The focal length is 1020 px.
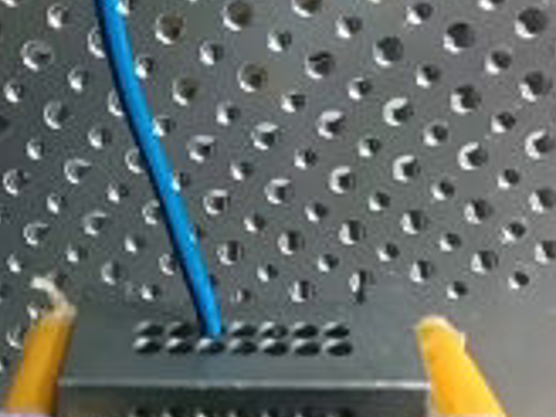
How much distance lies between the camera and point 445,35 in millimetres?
296

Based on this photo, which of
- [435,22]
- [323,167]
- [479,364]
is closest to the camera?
[435,22]

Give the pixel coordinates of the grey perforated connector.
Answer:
(239, 408)

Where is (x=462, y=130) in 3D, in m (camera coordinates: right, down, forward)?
(0.055, -0.023, 0.308)

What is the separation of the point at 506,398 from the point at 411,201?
9.1 cm

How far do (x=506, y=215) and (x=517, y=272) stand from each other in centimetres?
2.5

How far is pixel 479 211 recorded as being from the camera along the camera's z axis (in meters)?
0.327

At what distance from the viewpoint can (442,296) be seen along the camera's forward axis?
34.2cm

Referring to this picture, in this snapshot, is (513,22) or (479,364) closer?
(513,22)

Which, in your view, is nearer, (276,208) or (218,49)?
(218,49)

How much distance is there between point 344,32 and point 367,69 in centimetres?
1.3

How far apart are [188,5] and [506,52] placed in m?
0.092

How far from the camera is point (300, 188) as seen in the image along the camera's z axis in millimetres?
319

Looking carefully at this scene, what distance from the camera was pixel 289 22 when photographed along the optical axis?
0.289m

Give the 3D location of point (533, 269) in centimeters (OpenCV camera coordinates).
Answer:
(8.3, 2.0, 33.6)

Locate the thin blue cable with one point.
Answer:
(127,83)

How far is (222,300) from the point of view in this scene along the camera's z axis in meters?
0.341

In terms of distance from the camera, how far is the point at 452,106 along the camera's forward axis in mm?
305

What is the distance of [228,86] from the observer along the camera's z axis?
0.299 metres
